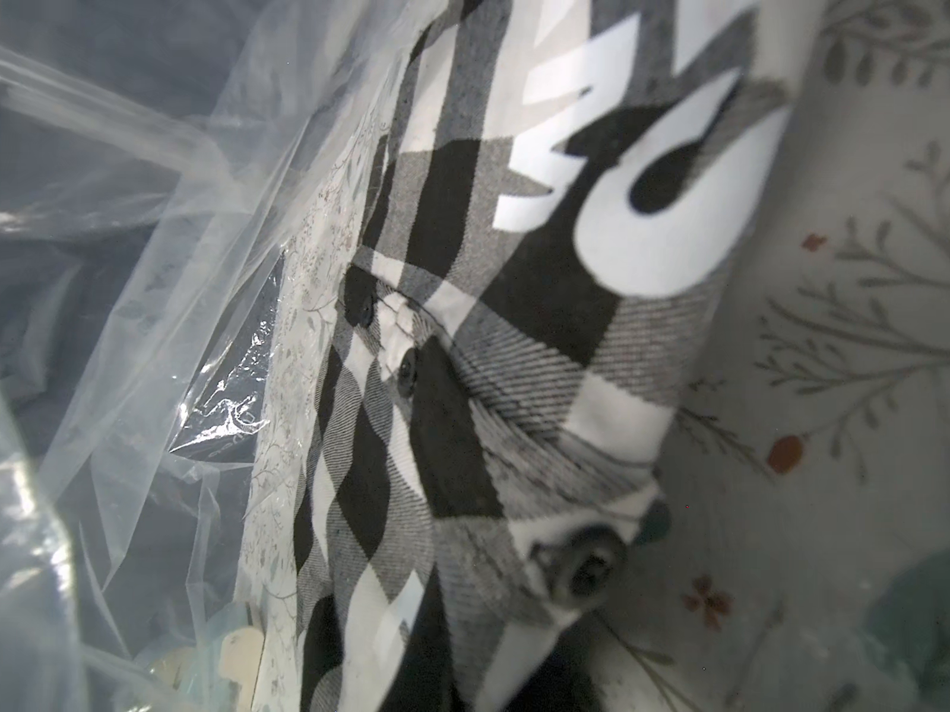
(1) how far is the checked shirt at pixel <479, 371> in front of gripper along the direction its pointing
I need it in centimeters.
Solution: About 1.7 cm
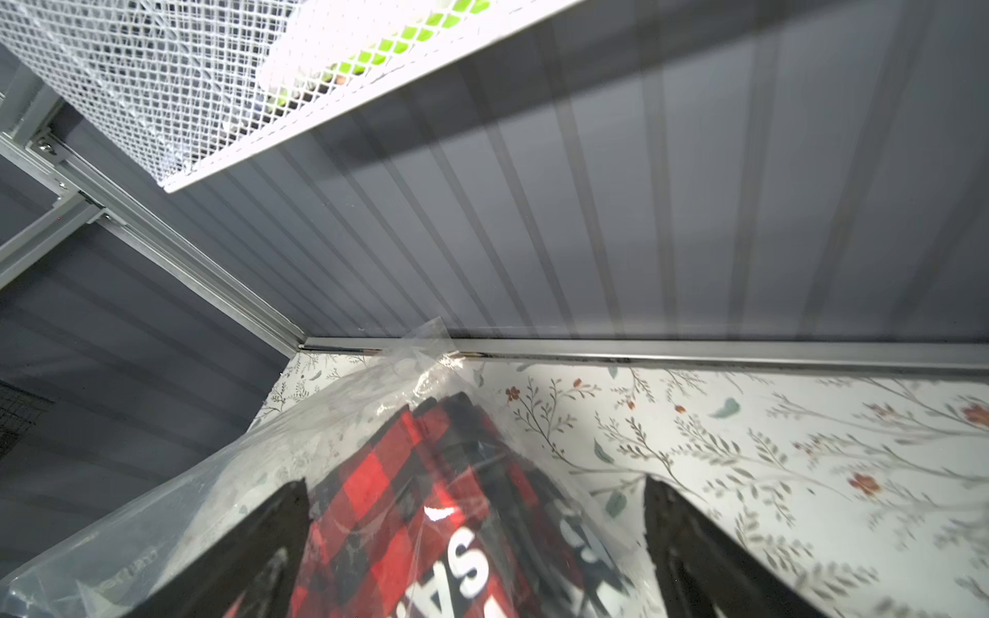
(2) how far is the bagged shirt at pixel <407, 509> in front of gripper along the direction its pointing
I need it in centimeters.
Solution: About 11.4 cm
